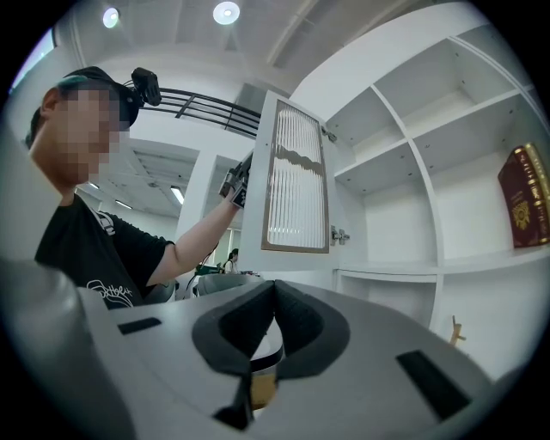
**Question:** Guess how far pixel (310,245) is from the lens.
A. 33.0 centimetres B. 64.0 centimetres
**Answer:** A.

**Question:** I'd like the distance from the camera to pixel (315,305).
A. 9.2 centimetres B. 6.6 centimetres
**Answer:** B.

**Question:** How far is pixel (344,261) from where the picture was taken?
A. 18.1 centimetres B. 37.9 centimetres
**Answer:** B.

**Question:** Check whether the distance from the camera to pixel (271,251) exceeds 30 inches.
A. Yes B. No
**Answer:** B.

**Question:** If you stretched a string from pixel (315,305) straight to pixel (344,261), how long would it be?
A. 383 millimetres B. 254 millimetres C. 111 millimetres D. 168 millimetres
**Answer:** A.

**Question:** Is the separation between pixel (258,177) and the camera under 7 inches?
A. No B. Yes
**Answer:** A.

